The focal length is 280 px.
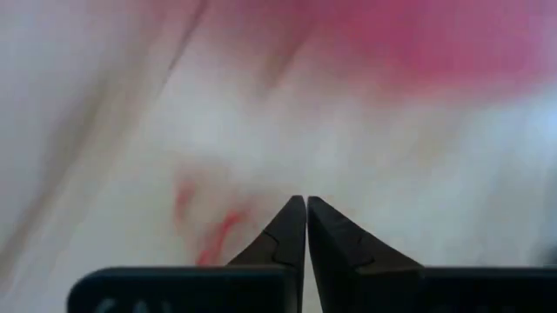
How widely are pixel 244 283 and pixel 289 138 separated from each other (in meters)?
0.11

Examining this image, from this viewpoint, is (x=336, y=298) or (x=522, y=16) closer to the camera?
(x=336, y=298)

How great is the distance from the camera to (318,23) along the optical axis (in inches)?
5.57

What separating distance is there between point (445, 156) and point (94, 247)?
209mm

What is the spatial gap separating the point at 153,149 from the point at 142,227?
0.03m

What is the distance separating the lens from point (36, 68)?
0.315ft

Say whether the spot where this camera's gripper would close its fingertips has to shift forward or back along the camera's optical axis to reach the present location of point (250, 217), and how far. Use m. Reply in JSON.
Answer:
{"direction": "forward", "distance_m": 0.025}

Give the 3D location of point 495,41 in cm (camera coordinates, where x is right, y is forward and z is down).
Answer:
(16.2, 21.0, -8.9)

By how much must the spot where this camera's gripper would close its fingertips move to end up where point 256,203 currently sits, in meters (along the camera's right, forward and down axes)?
(-0.022, 0.026, 0.002)

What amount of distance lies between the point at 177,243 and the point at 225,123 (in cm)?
5.6

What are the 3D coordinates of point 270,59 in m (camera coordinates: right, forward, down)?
(-0.005, 0.133, -0.047)

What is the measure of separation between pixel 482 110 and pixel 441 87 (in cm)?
5.1

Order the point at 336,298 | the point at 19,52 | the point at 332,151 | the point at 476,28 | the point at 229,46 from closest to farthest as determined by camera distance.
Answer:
the point at 336,298 < the point at 19,52 < the point at 229,46 < the point at 332,151 < the point at 476,28

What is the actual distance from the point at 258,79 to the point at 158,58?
43mm

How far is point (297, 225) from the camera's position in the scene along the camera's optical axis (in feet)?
0.26

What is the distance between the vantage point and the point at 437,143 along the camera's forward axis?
0.622 ft

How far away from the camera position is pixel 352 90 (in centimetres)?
15.5

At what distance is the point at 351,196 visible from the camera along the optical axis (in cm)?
16.1

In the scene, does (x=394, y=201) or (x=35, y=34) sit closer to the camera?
(x=35, y=34)

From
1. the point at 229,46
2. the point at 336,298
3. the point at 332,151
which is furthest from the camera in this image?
the point at 332,151

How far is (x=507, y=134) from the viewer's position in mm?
227

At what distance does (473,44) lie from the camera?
19.9cm

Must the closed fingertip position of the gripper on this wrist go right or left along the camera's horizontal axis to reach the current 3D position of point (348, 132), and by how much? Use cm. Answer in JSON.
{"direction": "right", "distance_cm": 2.7}

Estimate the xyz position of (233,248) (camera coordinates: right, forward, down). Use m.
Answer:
(-0.022, 0.133, 0.042)

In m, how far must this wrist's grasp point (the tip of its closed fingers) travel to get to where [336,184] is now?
0.05

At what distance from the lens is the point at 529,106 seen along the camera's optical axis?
23.9 cm

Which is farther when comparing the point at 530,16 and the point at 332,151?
the point at 530,16
